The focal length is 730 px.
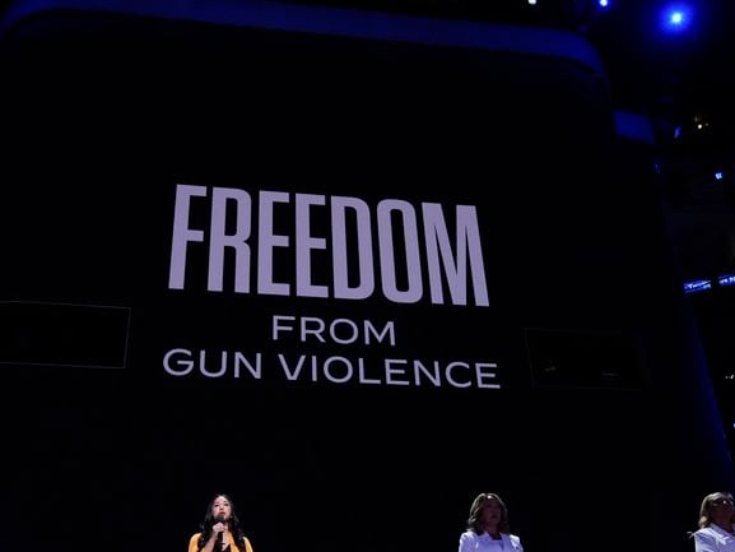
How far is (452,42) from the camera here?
23.9 feet

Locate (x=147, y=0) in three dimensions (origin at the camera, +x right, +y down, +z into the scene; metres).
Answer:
(-2.03, -2.53, 6.75)

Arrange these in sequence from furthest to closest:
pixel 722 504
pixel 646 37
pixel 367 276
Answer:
1. pixel 646 37
2. pixel 367 276
3. pixel 722 504

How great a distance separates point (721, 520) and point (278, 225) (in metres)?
3.70

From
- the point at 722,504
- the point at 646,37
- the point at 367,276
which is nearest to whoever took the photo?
the point at 722,504

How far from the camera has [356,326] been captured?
5.67m

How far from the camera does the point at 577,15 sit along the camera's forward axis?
24.5 ft

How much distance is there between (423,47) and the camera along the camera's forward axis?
7.20 metres

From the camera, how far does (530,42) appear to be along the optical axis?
294 inches

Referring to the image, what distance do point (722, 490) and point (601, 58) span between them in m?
4.45

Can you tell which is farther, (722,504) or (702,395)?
(702,395)

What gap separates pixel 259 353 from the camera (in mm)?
5412

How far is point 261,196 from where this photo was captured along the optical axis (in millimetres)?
6036

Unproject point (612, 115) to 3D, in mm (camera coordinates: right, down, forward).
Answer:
(2411, -1584, 7479)

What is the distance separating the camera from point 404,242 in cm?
611

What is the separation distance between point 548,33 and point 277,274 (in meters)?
3.91

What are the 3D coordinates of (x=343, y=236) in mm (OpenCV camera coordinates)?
(-201, -320, 6004)

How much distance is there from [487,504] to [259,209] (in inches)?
115

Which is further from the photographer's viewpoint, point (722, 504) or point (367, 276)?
point (367, 276)

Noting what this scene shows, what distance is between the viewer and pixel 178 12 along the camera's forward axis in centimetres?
677

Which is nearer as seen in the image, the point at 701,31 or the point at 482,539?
the point at 482,539

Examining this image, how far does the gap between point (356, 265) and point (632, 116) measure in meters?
3.79

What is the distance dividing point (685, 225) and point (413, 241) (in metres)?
8.98
